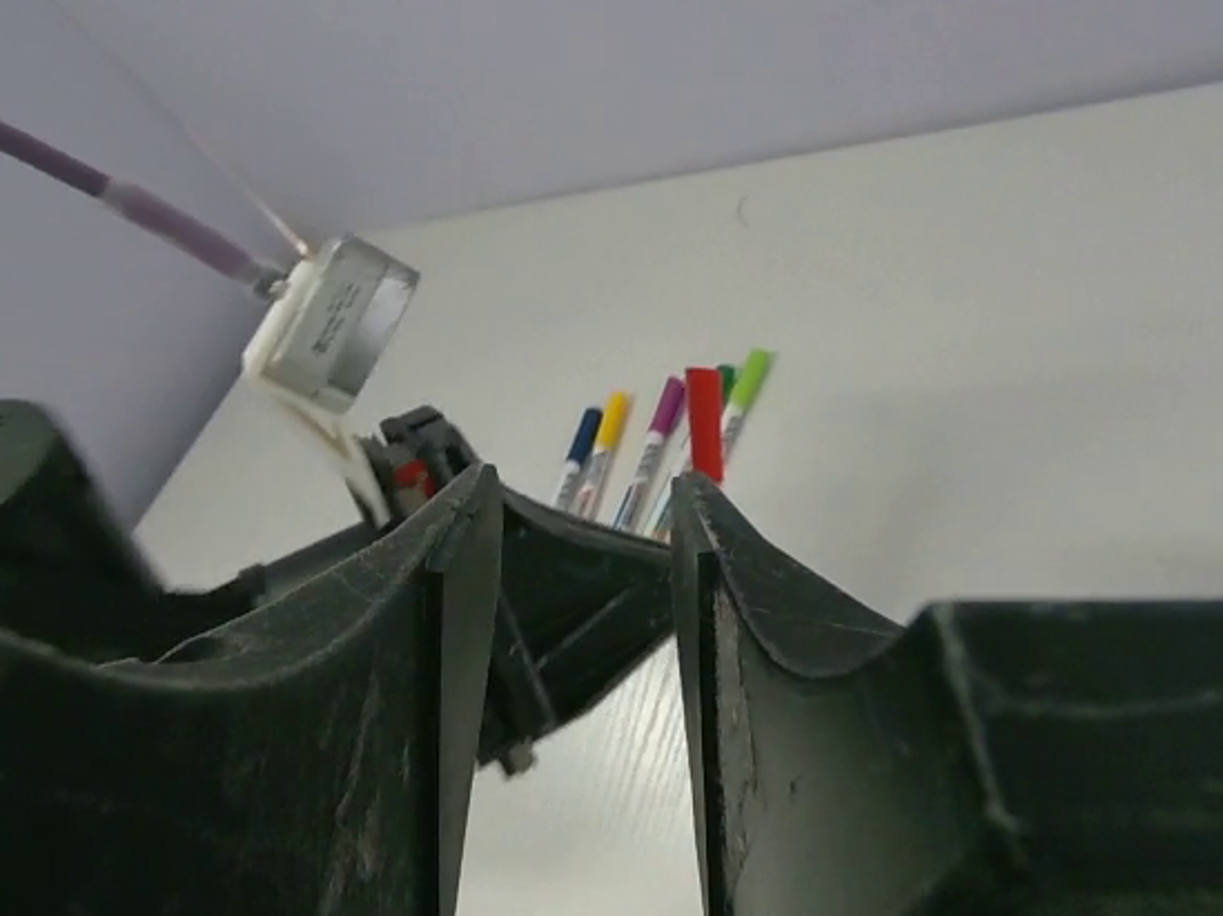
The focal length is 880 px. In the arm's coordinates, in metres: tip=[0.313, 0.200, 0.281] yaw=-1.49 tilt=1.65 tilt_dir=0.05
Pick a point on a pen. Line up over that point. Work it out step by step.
Pen: at (636, 493)
Where the gripper would land: (936, 890)
Error right in the image ≈ -0.117 m
Error up in the image ≈ 0.215 m
Image right, in the arm's axes = (cos(yaw), sin(yaw)) = (cos(-1.49), sin(-1.49)) = (0.081, -0.997)
Image up, in the arm's axes = (-sin(yaw), cos(yaw)) = (0.997, 0.081)
Move = error right × image right + error up × image up = -0.117 × (0.081, -0.997) + 0.215 × (0.997, 0.081) = (0.205, 0.134) m
Target = tip + move = (0.313, 0.200) + (0.205, 0.134) = (0.518, 0.334) m
Distance to move = √(0.205² + 0.134²) = 0.245 m
Lined up to begin with (within 0.02 m)? 0.245 ≥ 0.02, so no
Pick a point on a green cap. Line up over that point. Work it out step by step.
Green cap: at (754, 371)
Where the gripper would land: (936, 890)
Error right in the image ≈ -0.038 m
Error up in the image ≈ 0.281 m
Image right, in the arm's axes = (cos(yaw), sin(yaw)) = (cos(-1.49), sin(-1.49)) = (0.081, -0.997)
Image up, in the arm's axes = (-sin(yaw), cos(yaw)) = (0.997, 0.081)
Move = error right × image right + error up × image up = -0.038 × (0.081, -0.997) + 0.281 × (0.997, 0.081) = (0.277, 0.061) m
Target = tip + move = (0.313, 0.200) + (0.277, 0.061) = (0.590, 0.261) m
Distance to move = √(0.277² + 0.061²) = 0.284 m
Lined up to begin with (within 0.02 m)? 0.284 ≥ 0.02, so no
